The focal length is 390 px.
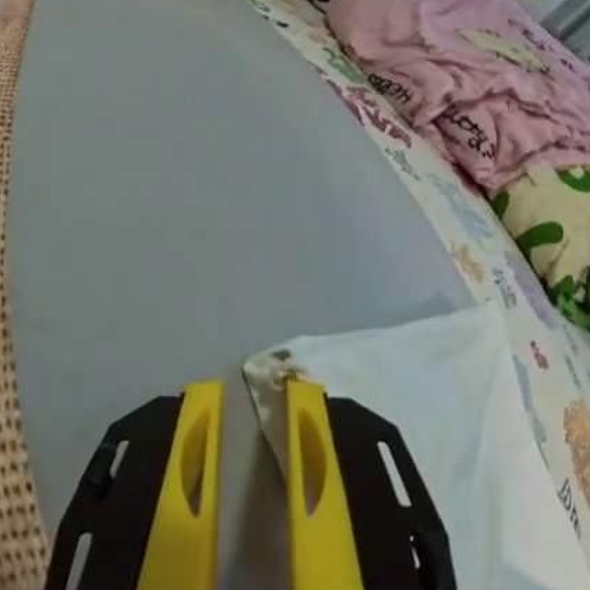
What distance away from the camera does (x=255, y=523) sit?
0.192m

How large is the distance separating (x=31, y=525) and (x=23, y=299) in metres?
0.131

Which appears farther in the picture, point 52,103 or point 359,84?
point 359,84

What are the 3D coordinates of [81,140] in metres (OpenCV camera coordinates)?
(-0.179, -0.143, 0.301)

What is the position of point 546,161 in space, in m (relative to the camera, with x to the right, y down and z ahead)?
(0.690, -0.395, 0.956)

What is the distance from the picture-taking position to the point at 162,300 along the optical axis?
247mm

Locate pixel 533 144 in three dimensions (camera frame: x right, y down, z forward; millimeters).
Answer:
(638, -427, 934)

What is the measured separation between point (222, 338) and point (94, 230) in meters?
0.119

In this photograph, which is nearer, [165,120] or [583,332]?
[165,120]

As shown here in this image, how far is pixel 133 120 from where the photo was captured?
352 mm

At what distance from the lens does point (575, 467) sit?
537mm

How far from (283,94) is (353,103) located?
25.4 centimetres

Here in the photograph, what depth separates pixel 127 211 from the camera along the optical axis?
27.9cm

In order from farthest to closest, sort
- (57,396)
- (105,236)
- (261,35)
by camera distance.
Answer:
(261,35) → (105,236) → (57,396)

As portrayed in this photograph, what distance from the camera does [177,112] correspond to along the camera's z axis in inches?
15.66

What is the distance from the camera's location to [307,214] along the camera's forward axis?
40.4 centimetres

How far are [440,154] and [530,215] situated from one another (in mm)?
283

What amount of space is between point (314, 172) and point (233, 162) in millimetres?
117

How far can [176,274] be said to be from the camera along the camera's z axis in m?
0.268

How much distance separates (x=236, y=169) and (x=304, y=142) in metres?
0.161

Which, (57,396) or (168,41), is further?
(168,41)

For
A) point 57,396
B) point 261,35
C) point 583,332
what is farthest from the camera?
point 583,332

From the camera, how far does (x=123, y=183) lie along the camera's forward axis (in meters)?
0.294
